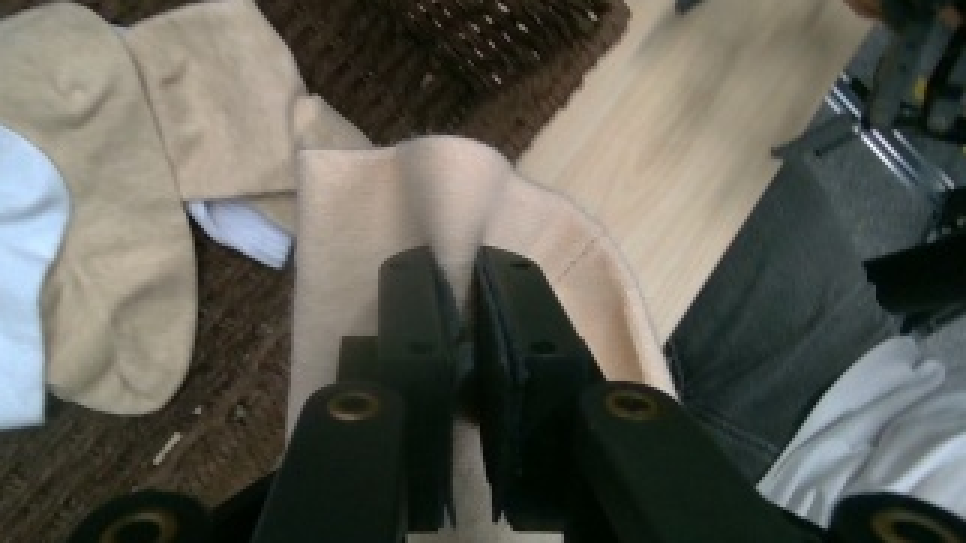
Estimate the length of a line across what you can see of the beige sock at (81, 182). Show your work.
Physical size ~ 16.3 cm
Edge pixels: (30, 13), (150, 409)
Apparent size = sqrt((150 - 30)**2 + (409 - 13)**2) = 414 px
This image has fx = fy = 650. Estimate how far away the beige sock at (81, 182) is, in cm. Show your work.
Depth = focal length * physical size / apparent size = 650 * 16.3 / 414 = 25.6 cm
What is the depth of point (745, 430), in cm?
44.9
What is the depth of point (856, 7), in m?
0.33
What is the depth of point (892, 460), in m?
0.39
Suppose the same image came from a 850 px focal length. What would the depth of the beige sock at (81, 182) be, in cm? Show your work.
Depth = focal length * physical size / apparent size = 850 * 16.3 / 414 = 33.5 cm
